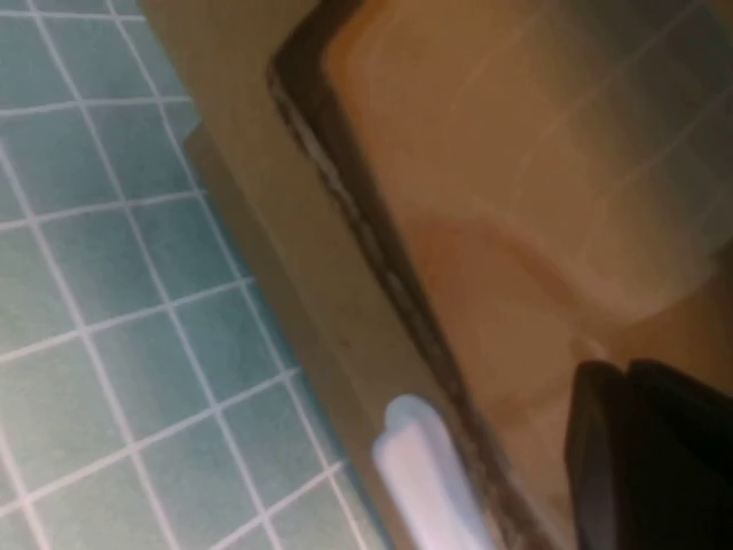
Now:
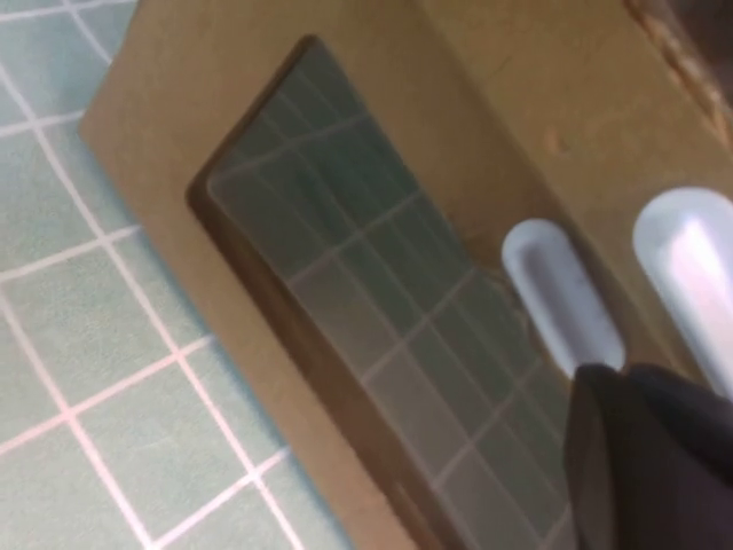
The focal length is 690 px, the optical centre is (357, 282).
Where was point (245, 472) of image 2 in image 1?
[279, 370]
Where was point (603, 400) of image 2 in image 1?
on the gripper
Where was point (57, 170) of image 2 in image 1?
[168, 130]
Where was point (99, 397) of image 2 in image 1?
[188, 294]
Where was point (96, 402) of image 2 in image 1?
[186, 298]
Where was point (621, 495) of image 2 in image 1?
on the gripper
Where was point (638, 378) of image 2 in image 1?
on the gripper
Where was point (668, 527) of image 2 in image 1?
on the gripper
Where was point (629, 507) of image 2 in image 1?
on the gripper
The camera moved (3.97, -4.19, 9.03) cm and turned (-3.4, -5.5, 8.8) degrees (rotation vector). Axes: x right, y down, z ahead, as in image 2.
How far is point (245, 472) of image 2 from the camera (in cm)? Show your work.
Same point in image 1: (279, 370)
Lens distortion: small
With the camera's turn undone = (279, 370) rotated by (3.4, 5.5, -8.8) degrees = (357, 334)
Disparity in y = 334 − 472 = -138 px
Pixels from centre = 334 − 282 = 52 px
Depth = (focal length × move down − pixels from centre × move ahead) / disparity = (690 × (-4.19) − 52 × 9.03) / (-138) = (-2891.1 − 469.56) / (-138) = -3360.66 / (-138) = 24.4 cm
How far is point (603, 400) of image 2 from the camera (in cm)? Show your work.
Same point in image 1: it moves with the camera, so can't triangulate
Depth by eye ≈ 9.7 cm
